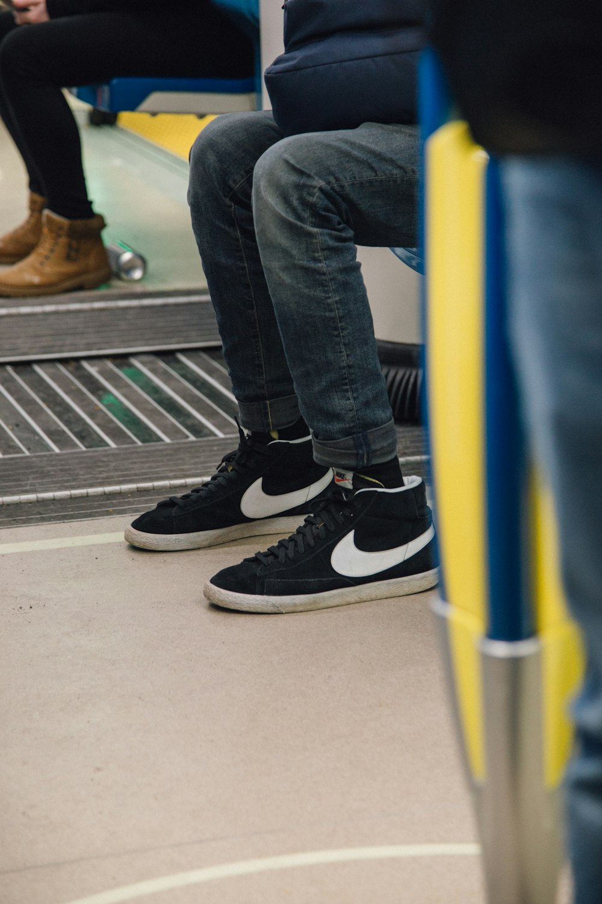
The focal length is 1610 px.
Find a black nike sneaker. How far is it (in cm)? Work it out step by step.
Location: (339, 553)
Edges: (209, 600), (431, 521)
Size in the image = √((431 − 209)² + (600 − 521)²) = 236 px
True size ≈ 29.2 cm
Depth = focal length × true size / size in the image = 1610 × 29.2 / 236 = 199.2 cm
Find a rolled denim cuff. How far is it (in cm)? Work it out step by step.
Location: (357, 448)
Edges: (313, 457), (396, 441)
Size in the image = √((396 − 313)² + (457 − 441)²) = 85 px
True size ≈ 10.4 cm
Depth = focal length × true size / size in the image = 1610 × 10.4 / 85 = 197.0 cm
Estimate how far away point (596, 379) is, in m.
1.086
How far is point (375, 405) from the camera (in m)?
1.969
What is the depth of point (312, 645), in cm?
187.0
